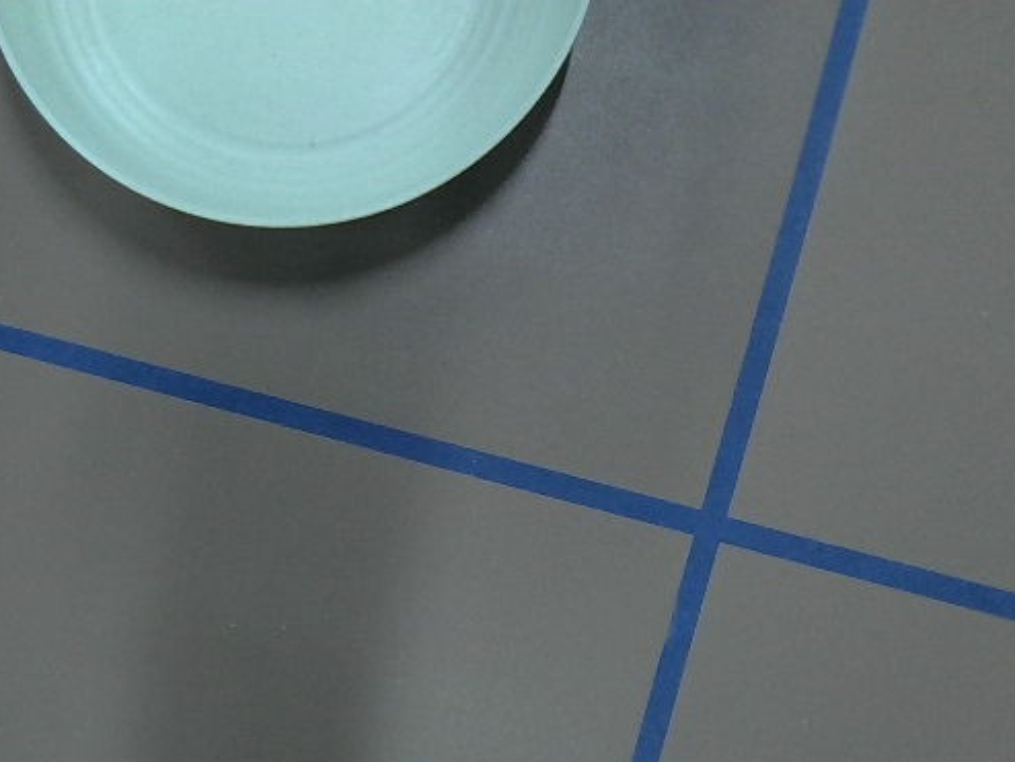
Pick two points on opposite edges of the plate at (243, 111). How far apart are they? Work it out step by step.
Physical span ≈ 17.5 cm
Opposite edges: (40, 112), (527, 112)
Apparent span = 527 − 40 = 487 px
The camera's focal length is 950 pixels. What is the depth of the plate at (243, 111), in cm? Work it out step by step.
Depth = focal length × physical span / apparent span = 950 × 17.5 / 487 = 34.1 cm
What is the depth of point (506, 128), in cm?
34.0
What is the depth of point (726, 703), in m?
0.366
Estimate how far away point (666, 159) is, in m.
0.365
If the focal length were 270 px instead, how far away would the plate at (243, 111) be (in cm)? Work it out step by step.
Depth = focal length × physical span / apparent span = 270 × 17.5 / 487 = 9.7 cm
